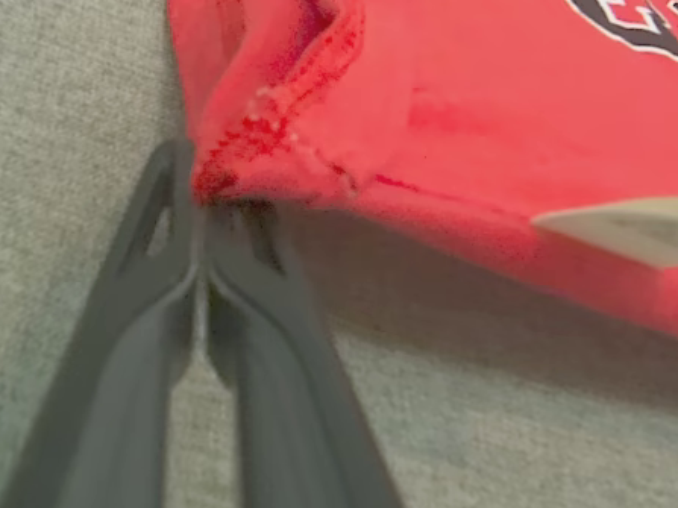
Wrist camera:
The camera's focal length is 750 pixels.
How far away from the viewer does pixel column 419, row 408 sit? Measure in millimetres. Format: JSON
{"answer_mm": 141}
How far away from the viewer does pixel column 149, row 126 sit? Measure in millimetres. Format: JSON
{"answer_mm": 133}
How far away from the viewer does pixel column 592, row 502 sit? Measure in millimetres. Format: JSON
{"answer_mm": 155}
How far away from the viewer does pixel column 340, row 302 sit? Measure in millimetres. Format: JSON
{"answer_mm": 141}
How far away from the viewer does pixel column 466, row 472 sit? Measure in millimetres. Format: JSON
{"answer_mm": 141}
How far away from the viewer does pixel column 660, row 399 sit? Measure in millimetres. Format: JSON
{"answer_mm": 180}
